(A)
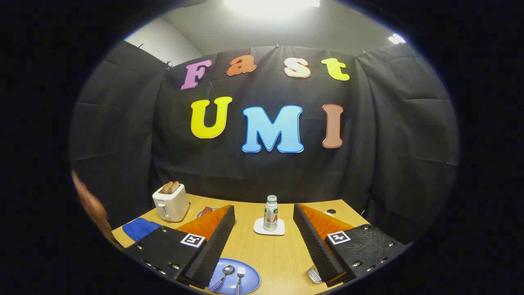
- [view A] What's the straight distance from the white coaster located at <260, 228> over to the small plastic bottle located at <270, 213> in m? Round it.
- Estimated: 0.13 m.
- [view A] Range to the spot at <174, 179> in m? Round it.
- It's roughly 0.86 m from the lens.
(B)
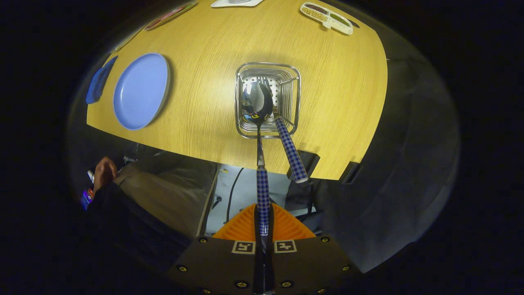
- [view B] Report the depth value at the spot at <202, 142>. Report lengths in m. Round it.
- That's 0.26 m.
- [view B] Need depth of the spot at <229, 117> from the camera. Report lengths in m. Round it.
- About 0.24 m.
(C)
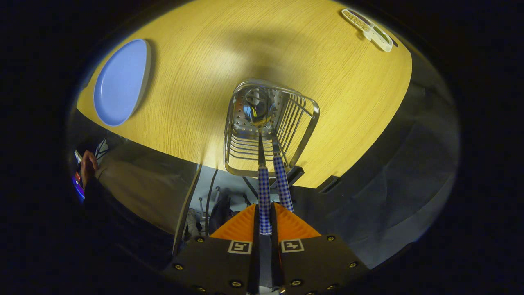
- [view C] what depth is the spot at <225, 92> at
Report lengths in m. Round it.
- Depth: 0.17 m.
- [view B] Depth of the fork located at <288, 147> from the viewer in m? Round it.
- It's 0.14 m away.
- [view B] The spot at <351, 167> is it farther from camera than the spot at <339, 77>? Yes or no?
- Yes.
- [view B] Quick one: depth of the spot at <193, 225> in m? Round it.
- Close to 0.24 m.
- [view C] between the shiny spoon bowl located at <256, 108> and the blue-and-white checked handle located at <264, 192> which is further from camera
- The shiny spoon bowl is deeper.
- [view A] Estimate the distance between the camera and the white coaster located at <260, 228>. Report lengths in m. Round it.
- Around 0.51 m.
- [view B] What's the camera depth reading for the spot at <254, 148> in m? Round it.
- Roughly 0.28 m from the viewpoint.
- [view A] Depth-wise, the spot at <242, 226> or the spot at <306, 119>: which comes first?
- the spot at <242, 226>
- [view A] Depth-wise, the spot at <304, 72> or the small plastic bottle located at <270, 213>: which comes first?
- The small plastic bottle located at <270, 213>, I think.
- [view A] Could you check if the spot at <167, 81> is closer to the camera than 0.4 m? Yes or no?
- No.
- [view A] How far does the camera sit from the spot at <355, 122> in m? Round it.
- Estimated at 0.69 m.
